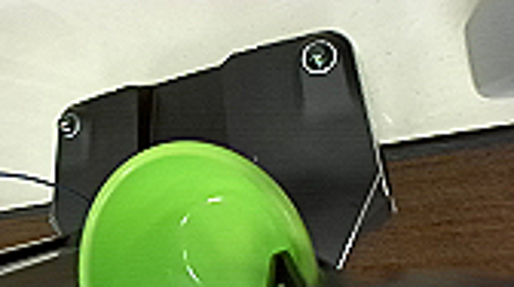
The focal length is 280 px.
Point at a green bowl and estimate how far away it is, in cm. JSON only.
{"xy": [194, 224], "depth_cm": 16.6}
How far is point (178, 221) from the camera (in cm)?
16.6
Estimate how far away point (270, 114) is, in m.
0.455
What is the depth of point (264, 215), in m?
0.153
